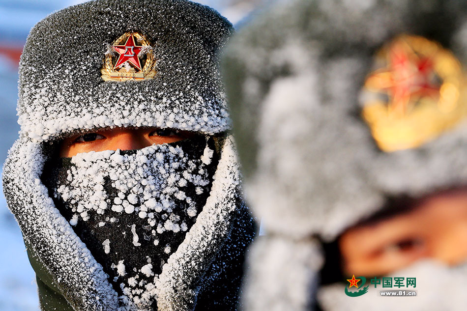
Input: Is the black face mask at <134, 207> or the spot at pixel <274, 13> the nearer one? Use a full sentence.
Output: Measured from the camera, the closer of the black face mask at <134, 207> and the spot at pixel <274, 13> is the spot at pixel <274, 13>.
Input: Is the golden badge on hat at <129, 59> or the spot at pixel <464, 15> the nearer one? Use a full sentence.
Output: Measured from the camera, the closer of the golden badge on hat at <129, 59> and the spot at pixel <464, 15> is the spot at pixel <464, 15>.
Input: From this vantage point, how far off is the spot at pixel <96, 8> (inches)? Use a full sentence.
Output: The spot at pixel <96, 8> lies at roughly 25.1 in from the camera.
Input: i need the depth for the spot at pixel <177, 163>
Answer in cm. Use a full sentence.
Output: Measured from the camera, the spot at pixel <177, 163> is 64.2 cm away.
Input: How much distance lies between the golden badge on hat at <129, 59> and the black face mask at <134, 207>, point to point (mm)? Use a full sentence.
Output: The distance of the golden badge on hat at <129, 59> from the black face mask at <134, 207> is about 132 mm.
